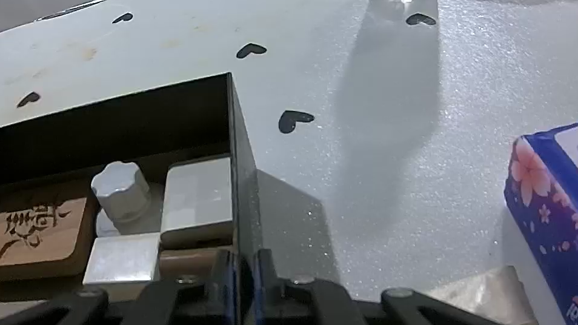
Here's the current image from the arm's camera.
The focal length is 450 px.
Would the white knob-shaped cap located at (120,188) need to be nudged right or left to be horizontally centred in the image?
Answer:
Right
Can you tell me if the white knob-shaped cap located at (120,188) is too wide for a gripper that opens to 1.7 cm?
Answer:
Yes
